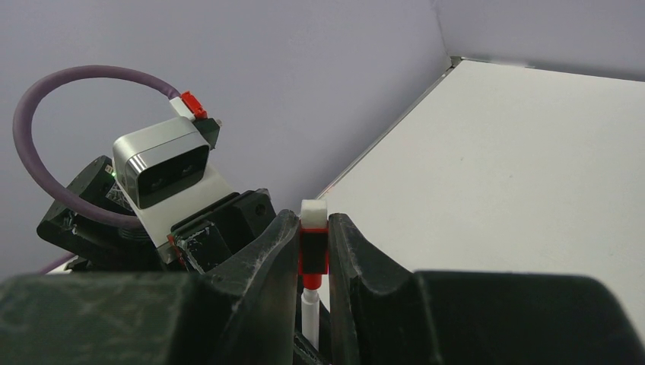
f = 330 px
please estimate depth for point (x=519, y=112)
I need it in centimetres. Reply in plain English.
Looking through the camera, point (x=519, y=112) is about 58.4 cm away.
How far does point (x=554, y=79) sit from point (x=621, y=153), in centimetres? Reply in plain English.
Going straight from point (x=621, y=153) to point (x=554, y=79) covers 20.4 cm.
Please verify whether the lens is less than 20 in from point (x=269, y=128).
No.
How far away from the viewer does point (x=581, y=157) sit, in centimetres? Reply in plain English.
Relative to the camera, point (x=581, y=157) sits at a depth of 47.4 cm.
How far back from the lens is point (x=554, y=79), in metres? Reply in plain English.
Point (x=554, y=79) is at a depth of 0.590 m.
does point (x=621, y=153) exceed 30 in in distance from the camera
No.
